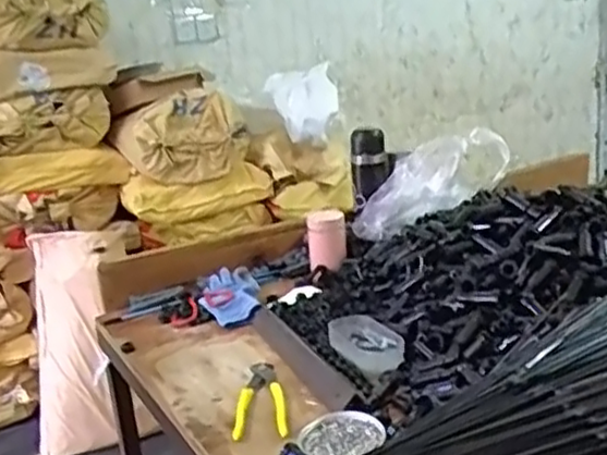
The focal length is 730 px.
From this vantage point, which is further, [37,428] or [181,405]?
[37,428]

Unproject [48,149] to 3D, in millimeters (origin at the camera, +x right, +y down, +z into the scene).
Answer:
(-755, -231, 2160)

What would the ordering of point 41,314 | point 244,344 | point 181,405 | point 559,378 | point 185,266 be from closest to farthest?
point 559,378, point 181,405, point 244,344, point 185,266, point 41,314

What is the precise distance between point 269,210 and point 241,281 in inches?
44.64

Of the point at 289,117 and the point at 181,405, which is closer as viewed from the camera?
the point at 181,405

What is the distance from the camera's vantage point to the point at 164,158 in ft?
6.976

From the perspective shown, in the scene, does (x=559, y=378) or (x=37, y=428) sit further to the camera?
(x=37, y=428)

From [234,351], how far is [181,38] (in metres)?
1.862

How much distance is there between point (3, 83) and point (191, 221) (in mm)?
643

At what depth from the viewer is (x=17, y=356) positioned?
2170 millimetres

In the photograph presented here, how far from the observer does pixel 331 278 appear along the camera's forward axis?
1.211 m

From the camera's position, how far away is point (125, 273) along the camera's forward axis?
1188 millimetres

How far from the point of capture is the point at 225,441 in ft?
2.657

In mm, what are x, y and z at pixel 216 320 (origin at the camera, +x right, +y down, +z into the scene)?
(-132, 141, 1106)

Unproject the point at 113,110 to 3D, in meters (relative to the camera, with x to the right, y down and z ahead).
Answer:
(-0.596, -0.368, 2.296)

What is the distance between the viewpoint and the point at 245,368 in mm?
948

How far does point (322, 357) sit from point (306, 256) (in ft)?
1.103

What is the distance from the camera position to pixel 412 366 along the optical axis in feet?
2.905

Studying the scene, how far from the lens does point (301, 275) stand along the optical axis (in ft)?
4.078

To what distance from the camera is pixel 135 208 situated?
2.231 m

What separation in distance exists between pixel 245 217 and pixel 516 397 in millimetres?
1664

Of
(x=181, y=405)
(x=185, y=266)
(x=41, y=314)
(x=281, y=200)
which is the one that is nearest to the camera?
(x=181, y=405)

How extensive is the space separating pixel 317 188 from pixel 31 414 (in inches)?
44.06
